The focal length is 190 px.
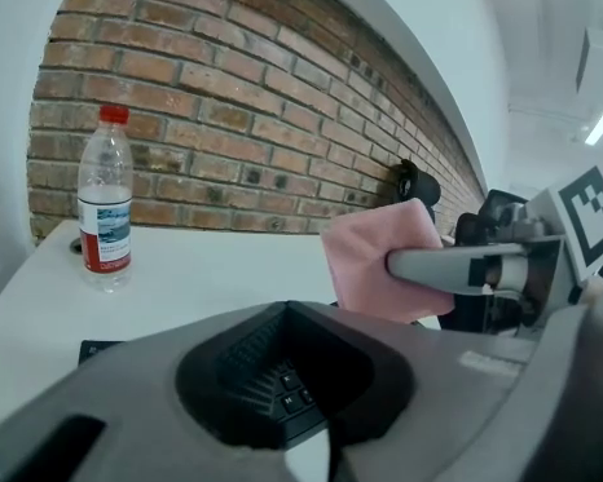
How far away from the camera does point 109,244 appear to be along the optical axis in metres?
0.163

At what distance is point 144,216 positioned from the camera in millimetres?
338

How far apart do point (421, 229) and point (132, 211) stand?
485 millimetres

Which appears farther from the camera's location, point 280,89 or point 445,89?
point 445,89

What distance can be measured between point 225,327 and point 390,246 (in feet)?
0.468

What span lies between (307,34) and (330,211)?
0.522 m

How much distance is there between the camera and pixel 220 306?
0.840 ft

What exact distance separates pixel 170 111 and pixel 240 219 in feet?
0.959

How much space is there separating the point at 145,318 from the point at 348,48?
753mm

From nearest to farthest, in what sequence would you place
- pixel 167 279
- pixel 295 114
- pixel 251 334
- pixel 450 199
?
pixel 251 334 → pixel 167 279 → pixel 295 114 → pixel 450 199

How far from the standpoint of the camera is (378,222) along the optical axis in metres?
0.167

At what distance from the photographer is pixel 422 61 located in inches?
16.91

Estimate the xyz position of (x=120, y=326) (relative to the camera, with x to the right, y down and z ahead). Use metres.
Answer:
(-0.198, 0.106, 0.163)

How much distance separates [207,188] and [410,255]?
1.322 ft

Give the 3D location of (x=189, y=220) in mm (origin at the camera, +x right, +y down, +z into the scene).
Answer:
(-255, -42, 401)

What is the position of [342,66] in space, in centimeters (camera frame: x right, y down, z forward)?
(12.8, -48.2, 41.5)

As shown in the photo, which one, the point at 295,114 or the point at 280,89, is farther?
the point at 295,114

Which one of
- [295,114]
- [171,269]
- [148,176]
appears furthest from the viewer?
[295,114]

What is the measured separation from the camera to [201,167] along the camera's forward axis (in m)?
0.361

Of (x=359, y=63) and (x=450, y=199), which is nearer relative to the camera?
(x=359, y=63)

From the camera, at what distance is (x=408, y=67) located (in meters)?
0.543

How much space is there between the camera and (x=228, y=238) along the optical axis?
43.9 cm

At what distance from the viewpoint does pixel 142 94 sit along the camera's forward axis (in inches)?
8.97
